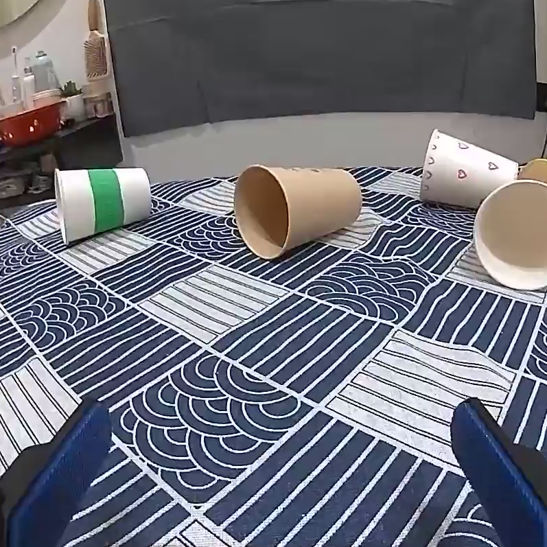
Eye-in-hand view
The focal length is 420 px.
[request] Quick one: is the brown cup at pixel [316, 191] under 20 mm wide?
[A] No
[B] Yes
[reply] A
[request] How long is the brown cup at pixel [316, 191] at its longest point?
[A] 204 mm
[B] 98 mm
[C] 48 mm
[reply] B
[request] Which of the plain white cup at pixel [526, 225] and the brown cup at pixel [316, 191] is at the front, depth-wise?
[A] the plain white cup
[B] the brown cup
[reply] A
